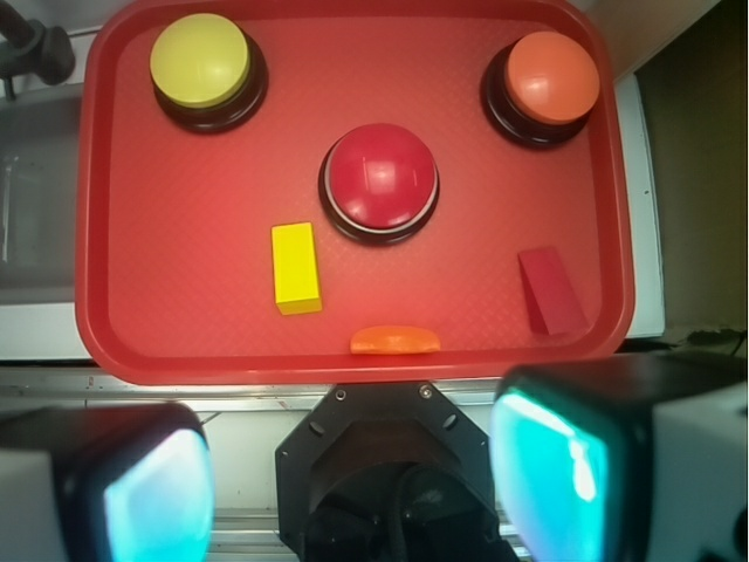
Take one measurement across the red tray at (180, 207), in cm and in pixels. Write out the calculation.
Actual span: about 41.3 cm
Edge pixels: (80, 192), (624, 192)
Span in pixels = 624 - 80 = 544 px
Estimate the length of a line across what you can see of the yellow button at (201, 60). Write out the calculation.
Actual span: about 7.4 cm
Edge pixels: (152, 77), (247, 45)
Span in pixels = sqrt((247 - 152)^2 + (77 - 45)^2) = 100 px
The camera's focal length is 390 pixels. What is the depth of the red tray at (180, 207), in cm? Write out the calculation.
Distance from the camera = focal length * actual span / span in pixels = 390 * 41.3 / 544 = 29.6 cm
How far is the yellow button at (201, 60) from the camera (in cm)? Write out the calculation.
Distance from the camera = focal length * actual span / span in pixels = 390 * 7.4 / 100 = 28.9 cm
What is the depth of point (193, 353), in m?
0.28
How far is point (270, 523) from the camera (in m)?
0.28
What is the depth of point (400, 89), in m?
0.30
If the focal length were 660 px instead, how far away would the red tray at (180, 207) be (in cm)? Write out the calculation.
Distance from the camera = focal length * actual span / span in pixels = 660 * 41.3 / 544 = 50.1 cm
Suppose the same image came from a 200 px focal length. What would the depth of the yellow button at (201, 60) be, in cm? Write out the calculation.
Distance from the camera = focal length * actual span / span in pixels = 200 * 7.4 / 100 = 14.8 cm
